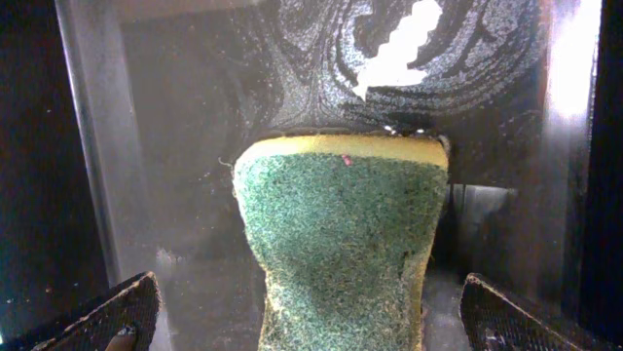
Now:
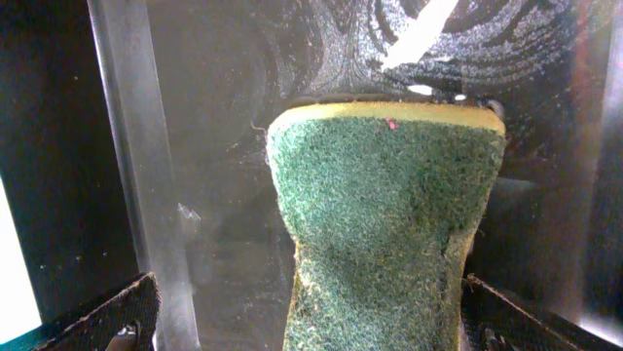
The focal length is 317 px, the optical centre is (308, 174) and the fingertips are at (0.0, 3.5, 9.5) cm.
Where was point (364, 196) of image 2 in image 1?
[324, 226]
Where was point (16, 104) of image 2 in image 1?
out of view
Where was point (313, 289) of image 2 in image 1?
[283, 313]
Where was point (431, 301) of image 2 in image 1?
[391, 322]
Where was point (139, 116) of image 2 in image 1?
[113, 146]
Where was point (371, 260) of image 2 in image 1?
[332, 286]
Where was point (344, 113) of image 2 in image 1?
[304, 149]
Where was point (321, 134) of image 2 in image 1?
[283, 169]
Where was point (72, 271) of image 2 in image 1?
[41, 303]
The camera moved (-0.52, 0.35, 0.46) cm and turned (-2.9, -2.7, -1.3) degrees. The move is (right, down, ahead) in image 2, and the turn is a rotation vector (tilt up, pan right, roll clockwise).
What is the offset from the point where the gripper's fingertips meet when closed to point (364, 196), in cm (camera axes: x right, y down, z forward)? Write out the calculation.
In image 1: (324, 226)
Lens distortion: small
Corrected for the turn = (324, 226) rotated by (2.9, 2.7, 1.3) degrees = (338, 210)
Shift in x = 338 − 364 = -26 px
Pixels from centre = 338 − 308 = 30 px
Depth = (focal length × move right − pixels from centre × move ahead) / shift = (317 × (-0.52) − 30 × 0.46) / (-26) = (-164.84 − 13.8) / (-26) = -178.64 / (-26) = 6.9 cm
Right of the camera = (x − centre x) × depth / focal length = (364 − 308) × 6.9 / 317 = 1.2 cm
Down from the camera = (y − centre y) × depth / focal length = (196 − 174) × 6.9 / 317 = 0.5 cm
Offset = (right, down, depth) − fingertips = (1.2, 0.5, 6.9) − (0.0, 3.5, 9.5) = (1.2, -3.0, -2.6) cm
If I closed now, would that point be between the fingertips? no
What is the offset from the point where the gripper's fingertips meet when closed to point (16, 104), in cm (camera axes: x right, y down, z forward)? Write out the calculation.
In image 1: out of view, so can't triangulate
Depth ≈ 10.0 cm
Right of the camera ≈ -9.4 cm
Down from the camera ≈ -2.2 cm
Offset = (right, down, depth) − fingertips = (-9.4, -2.2, 10.0) − (0.0, 3.5, 9.5) = (-9.4, -5.7, 0.5) cm
If I closed now, would that point be between the fingertips? no
